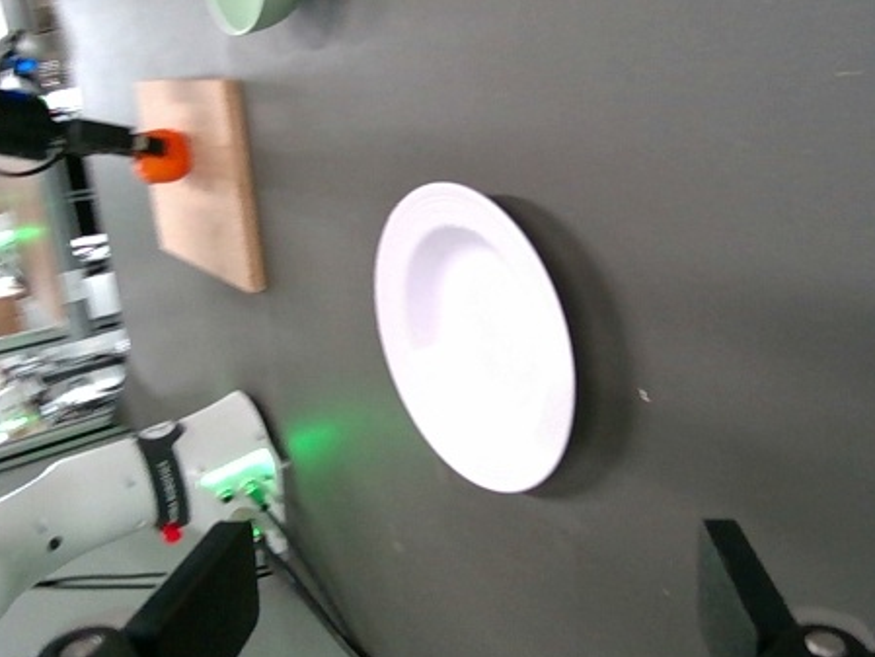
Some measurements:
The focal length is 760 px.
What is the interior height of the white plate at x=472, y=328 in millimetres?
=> 22
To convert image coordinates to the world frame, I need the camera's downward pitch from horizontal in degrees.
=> 32
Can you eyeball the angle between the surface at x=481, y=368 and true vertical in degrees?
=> 83
